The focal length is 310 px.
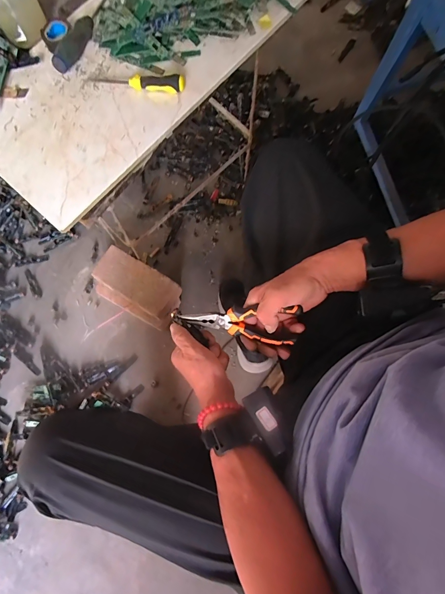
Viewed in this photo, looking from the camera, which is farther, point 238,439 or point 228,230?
point 228,230

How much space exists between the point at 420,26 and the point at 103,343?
0.908m

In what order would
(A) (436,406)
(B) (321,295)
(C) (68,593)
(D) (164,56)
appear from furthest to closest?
(C) (68,593) → (D) (164,56) → (B) (321,295) → (A) (436,406)

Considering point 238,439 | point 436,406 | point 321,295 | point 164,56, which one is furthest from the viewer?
point 164,56

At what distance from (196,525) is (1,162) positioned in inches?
22.00

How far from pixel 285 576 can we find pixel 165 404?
58.3 centimetres

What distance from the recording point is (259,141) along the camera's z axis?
92.9cm

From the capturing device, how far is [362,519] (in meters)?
0.240

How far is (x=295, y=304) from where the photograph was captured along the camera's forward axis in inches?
15.32

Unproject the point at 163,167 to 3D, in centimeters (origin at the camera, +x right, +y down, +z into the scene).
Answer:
(-18.7, -38.2, 97.6)

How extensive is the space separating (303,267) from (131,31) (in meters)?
0.453

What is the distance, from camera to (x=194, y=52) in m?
0.526

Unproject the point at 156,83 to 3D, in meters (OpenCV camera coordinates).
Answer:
(-0.104, -0.316, 0.497)

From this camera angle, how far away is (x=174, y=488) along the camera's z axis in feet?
1.040

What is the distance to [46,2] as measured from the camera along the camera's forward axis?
1.880ft

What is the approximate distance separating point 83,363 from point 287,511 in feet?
2.224

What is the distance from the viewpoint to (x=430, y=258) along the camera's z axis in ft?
1.151

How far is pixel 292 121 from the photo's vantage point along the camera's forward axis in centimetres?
92.0

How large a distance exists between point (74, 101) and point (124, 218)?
17.50 inches

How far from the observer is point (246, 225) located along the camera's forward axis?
1.688 ft

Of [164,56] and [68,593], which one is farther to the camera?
[68,593]

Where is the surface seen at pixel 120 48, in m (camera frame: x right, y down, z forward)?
(-0.165, -0.382, 0.515)

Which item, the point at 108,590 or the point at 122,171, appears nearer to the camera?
the point at 122,171
